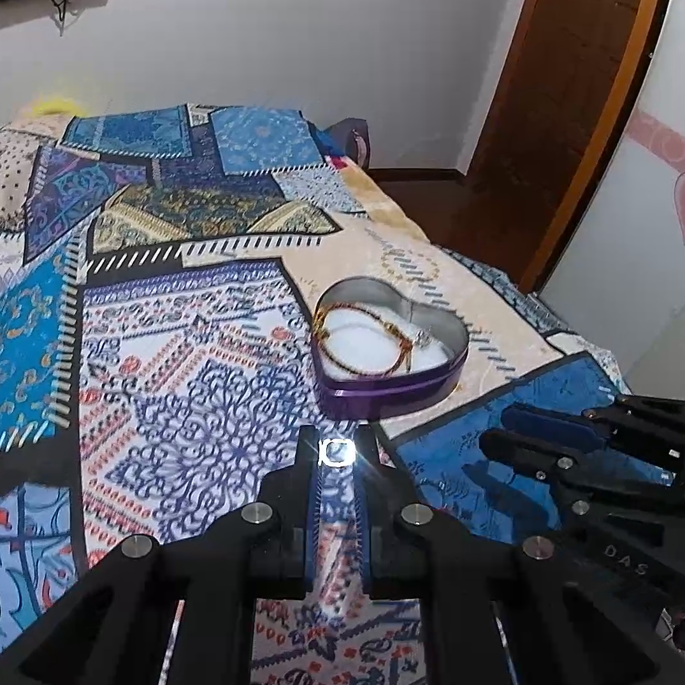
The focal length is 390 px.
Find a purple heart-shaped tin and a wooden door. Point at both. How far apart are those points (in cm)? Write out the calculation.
Purple heart-shaped tin: pixel (390, 385), depth ≈ 21.1 cm
Wooden door: pixel (562, 88), depth ≈ 136.3 cm
Offset in the image plane ≈ 160.4 cm
Depth offset = 136.3 − 21.1 = 115.2 cm
Distance = √(offset in the image plane² + depth offset²) = √(160.4² + 115.2²) = 197.5 cm
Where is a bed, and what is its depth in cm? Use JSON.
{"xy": [20, 375], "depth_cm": 19.3}
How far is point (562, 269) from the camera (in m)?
1.162
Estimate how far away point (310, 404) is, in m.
0.234
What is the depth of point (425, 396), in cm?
22.4
